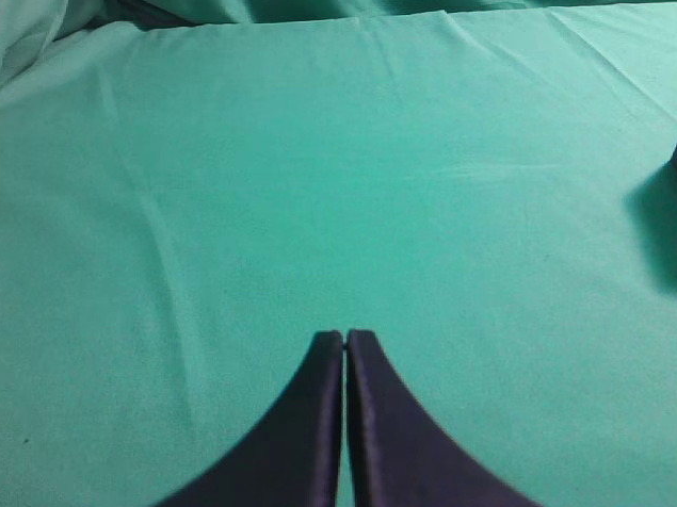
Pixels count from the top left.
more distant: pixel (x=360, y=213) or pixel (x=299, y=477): pixel (x=360, y=213)
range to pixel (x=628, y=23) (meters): 0.556
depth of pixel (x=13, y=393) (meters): 0.273
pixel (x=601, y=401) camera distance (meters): 0.252
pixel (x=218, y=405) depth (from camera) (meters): 0.261
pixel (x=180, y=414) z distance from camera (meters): 0.259
